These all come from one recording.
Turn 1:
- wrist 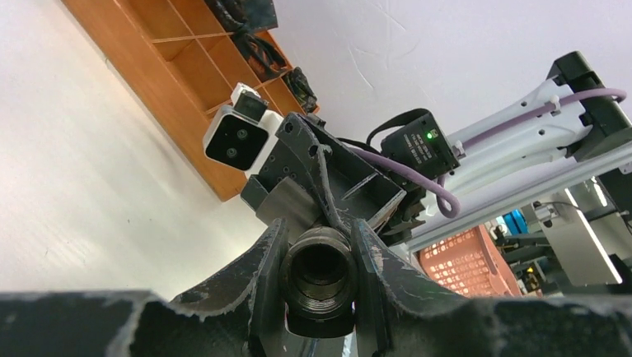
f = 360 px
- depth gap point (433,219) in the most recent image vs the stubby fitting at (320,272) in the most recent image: 0.73 m
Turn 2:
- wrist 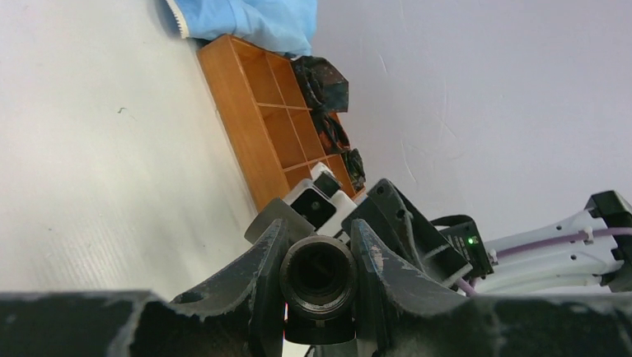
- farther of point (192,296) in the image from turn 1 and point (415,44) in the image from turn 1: point (415,44) in the image from turn 1
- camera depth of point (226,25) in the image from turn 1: 0.50 m
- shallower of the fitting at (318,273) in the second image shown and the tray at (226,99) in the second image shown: the fitting
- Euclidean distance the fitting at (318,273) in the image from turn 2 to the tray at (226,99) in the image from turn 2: 0.35 m
